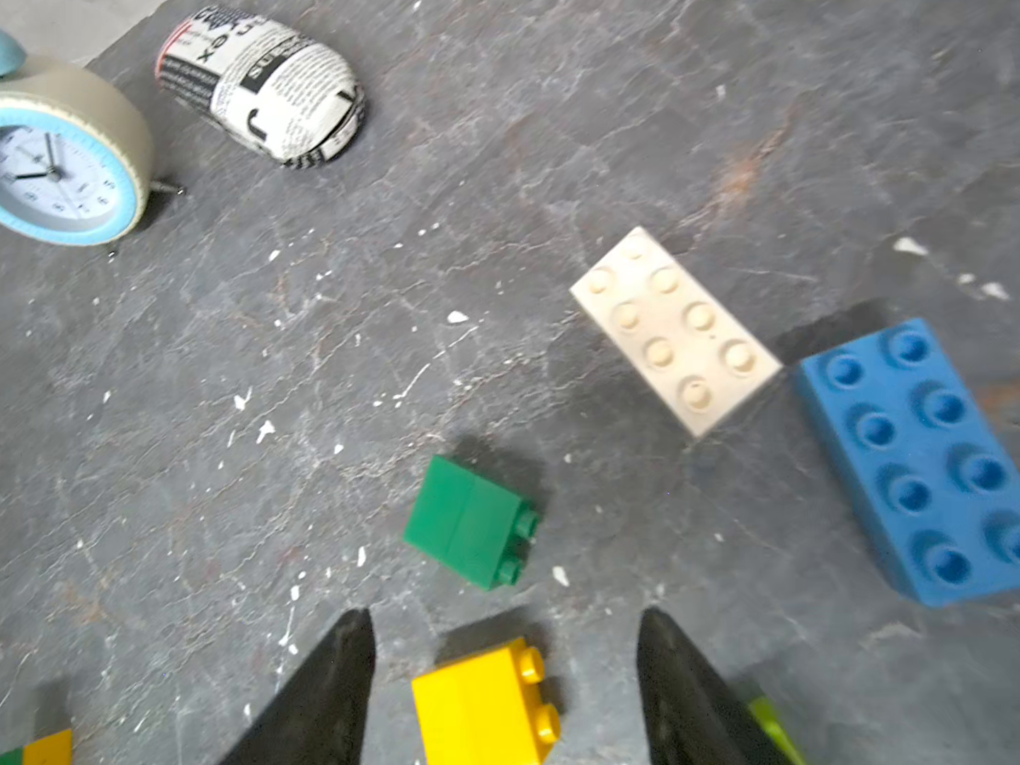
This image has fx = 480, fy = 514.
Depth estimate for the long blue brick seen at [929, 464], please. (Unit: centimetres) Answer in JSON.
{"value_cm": 12.1}

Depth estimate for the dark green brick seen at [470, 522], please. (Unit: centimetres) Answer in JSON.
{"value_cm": 16.8}

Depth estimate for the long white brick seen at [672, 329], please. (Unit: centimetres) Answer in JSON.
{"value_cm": 15.3}

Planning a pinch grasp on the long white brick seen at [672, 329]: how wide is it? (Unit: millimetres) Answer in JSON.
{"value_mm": 33}

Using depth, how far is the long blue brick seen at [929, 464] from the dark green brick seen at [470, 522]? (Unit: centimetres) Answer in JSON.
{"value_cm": 13.3}

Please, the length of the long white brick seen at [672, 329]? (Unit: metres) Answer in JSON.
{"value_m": 0.063}

